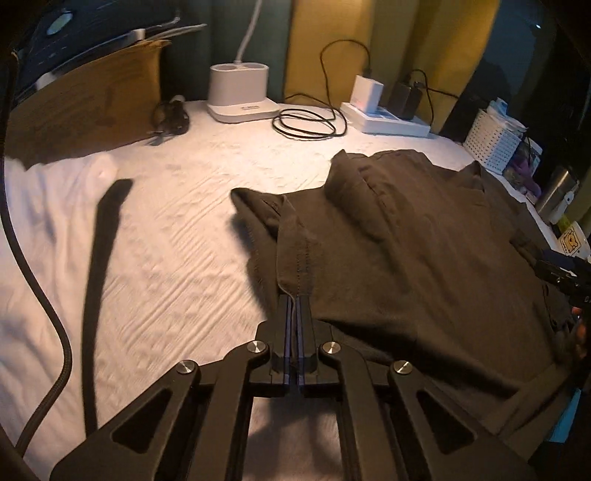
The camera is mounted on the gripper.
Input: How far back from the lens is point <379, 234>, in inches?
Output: About 7 in from the camera.
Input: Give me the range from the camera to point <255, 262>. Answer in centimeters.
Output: Close to 15 cm.
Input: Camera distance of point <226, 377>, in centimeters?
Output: About 6 cm from the camera.
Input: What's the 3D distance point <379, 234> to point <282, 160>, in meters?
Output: About 0.13 m apart.
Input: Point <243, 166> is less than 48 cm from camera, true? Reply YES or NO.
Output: YES
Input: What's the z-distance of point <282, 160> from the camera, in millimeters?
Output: 230 mm or so.
